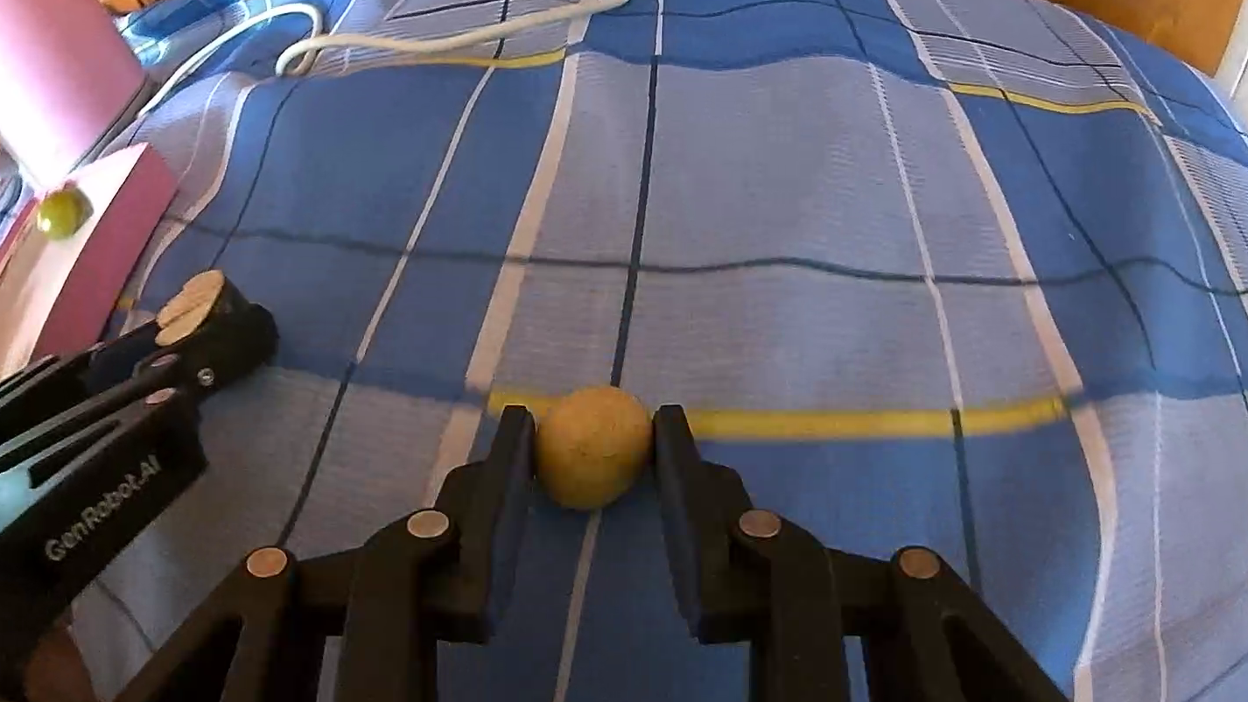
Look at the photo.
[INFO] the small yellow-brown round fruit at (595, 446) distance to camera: 10.2 cm.
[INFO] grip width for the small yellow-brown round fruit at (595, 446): 2.4 cm.
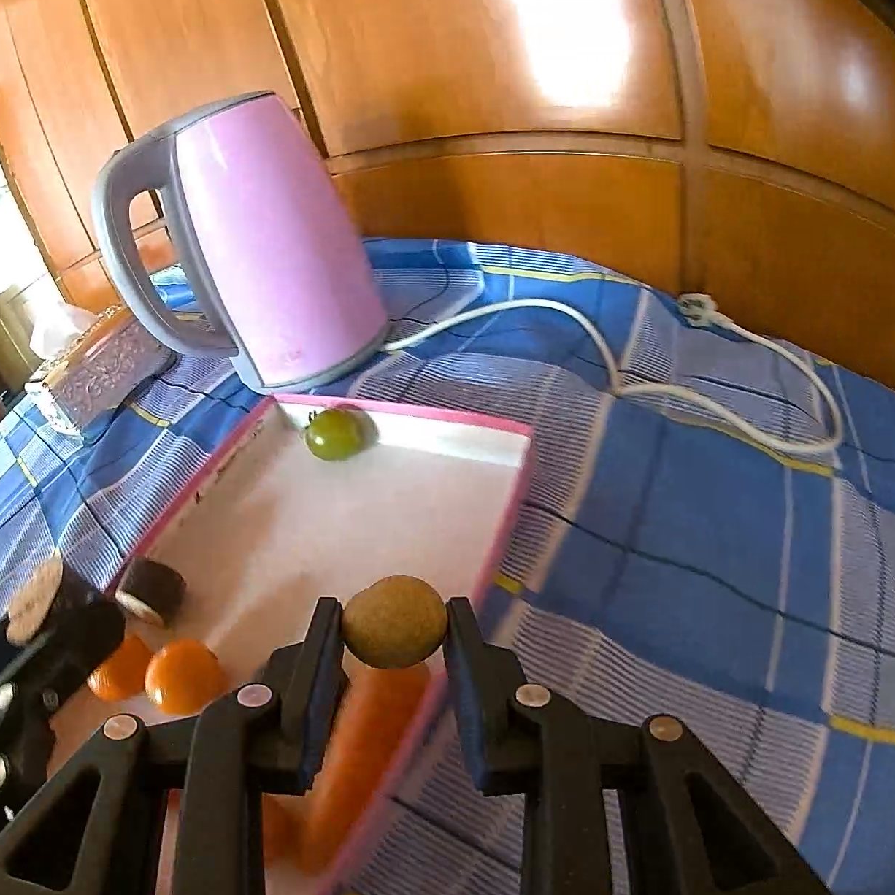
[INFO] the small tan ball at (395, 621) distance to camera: 10.3 cm.
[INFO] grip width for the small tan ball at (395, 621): 2.6 cm.
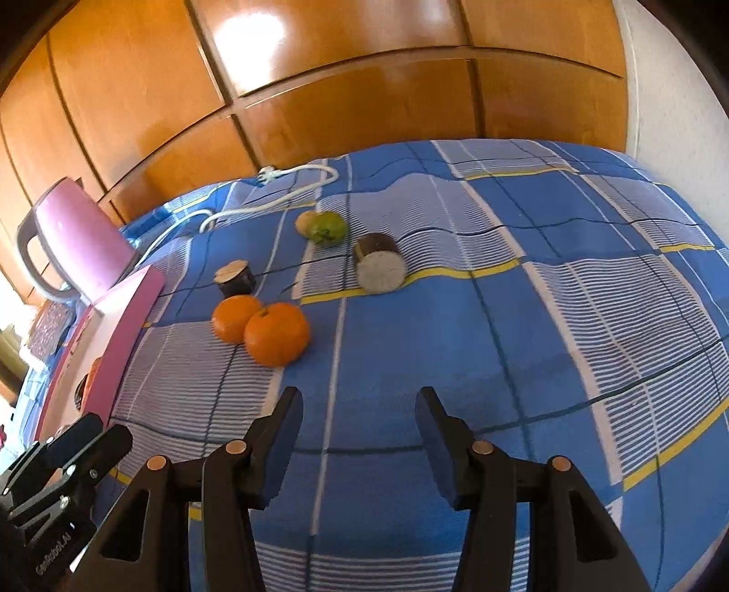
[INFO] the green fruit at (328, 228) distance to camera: 22.4 cm.
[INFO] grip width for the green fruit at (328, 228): 3.2 cm.
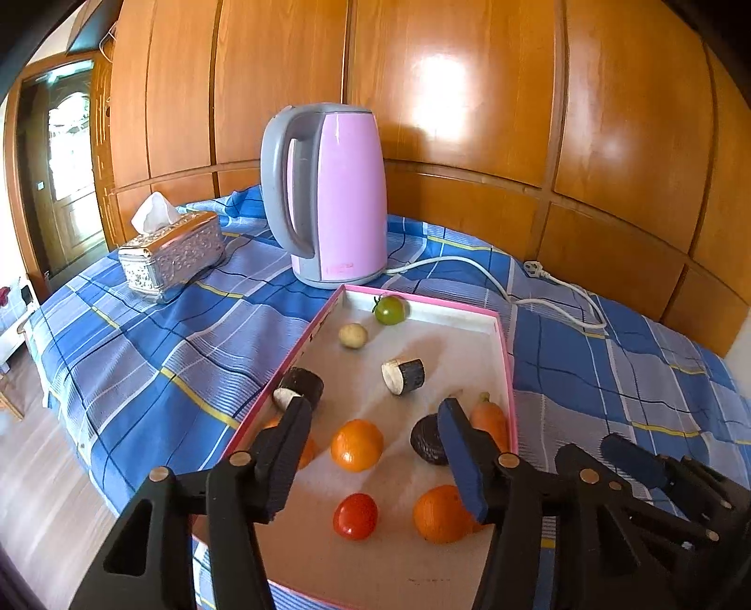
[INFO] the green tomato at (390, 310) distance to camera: 31.0 cm.
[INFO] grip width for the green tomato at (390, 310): 4.1 cm.
